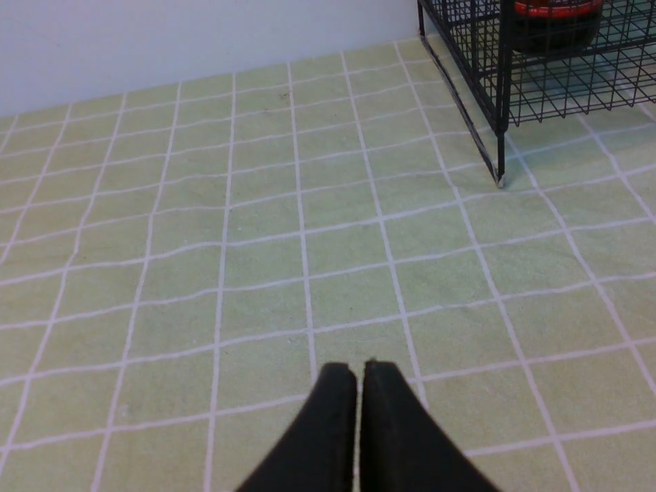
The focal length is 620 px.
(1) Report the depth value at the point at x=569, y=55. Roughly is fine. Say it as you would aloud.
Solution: Four hundred millimetres
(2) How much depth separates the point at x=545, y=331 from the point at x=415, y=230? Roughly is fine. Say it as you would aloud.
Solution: Seventy-one millimetres
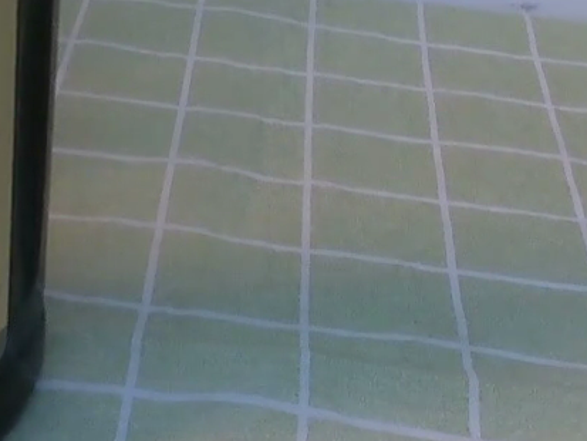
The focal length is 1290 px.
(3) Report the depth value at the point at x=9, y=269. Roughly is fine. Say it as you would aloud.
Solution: Three hundred six millimetres
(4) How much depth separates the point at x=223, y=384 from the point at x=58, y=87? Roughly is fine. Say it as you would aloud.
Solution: One hundred nineteen millimetres
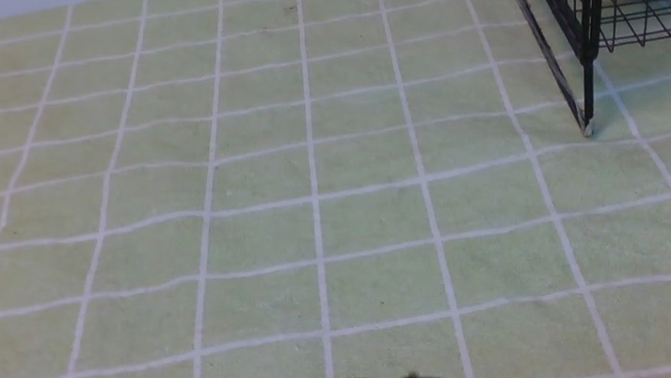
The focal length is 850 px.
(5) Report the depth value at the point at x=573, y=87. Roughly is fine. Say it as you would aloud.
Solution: Four hundred seven millimetres
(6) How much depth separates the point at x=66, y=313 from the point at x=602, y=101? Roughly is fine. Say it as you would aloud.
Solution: Fifty-three millimetres
